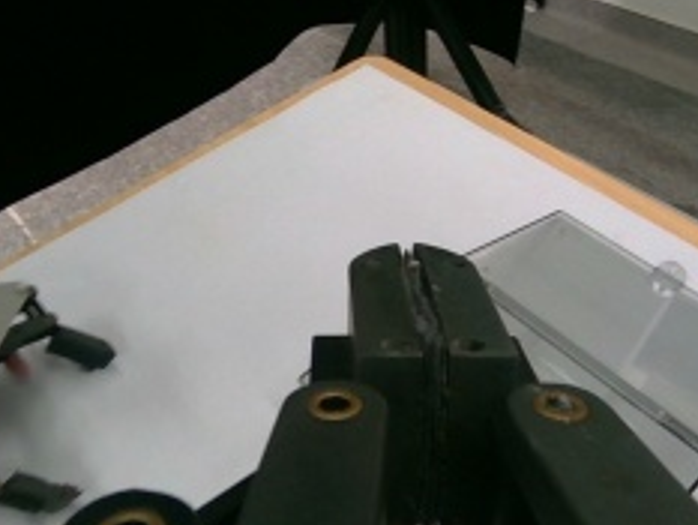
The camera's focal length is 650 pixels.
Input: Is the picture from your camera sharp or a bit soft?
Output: It's a bit soft and grainy, though the main shapes are still easy to make out.
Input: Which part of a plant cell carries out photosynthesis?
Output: The chloroplast
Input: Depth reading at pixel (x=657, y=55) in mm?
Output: 1758 millimeters
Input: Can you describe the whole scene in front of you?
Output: My dark gripper, with its jaws closed, is over a white tabletop with a wood-coloured edge. A clear, greyish plastic object lies on the right, and some dark mechanical parts show at the left edge. Beyond the table there are black stand legs, a large black area and a grey floor.
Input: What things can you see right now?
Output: I can see my black gripper, a white table with a wood-coloured edge, a clear plastic object, some dark mechanical parts, black stand legs and a grey floor.
